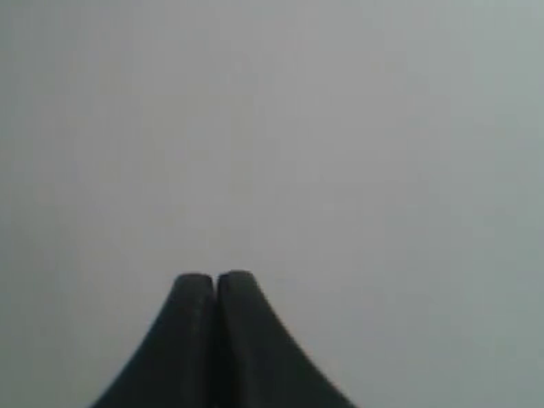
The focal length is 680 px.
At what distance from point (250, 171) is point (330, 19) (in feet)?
0.34

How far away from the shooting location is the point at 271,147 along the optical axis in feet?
1.33

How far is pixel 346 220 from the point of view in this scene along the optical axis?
40.3cm

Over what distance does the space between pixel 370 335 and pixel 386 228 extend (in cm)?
6.1

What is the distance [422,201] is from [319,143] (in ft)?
0.22

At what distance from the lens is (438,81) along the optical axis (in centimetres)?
40.4

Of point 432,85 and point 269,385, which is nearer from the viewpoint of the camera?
point 269,385

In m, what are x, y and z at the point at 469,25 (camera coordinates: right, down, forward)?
(0.116, -0.105, 0.405)

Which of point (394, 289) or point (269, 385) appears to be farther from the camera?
point (394, 289)

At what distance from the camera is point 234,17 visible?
0.41 m

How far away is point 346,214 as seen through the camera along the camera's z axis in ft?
1.32

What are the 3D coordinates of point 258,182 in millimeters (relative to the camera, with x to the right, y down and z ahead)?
(-8, -13, 405)

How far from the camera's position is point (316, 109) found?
1.331 ft

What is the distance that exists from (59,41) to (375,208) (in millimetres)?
219

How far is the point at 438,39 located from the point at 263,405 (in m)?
0.36

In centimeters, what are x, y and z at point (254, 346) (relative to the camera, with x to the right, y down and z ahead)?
(-0.2, 1.9, 9.2)

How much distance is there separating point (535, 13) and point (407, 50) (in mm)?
75

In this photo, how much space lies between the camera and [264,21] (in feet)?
1.34

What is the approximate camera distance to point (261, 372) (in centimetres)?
8.6

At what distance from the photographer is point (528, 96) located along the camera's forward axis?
0.40 metres

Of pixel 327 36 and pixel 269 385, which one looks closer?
pixel 269 385
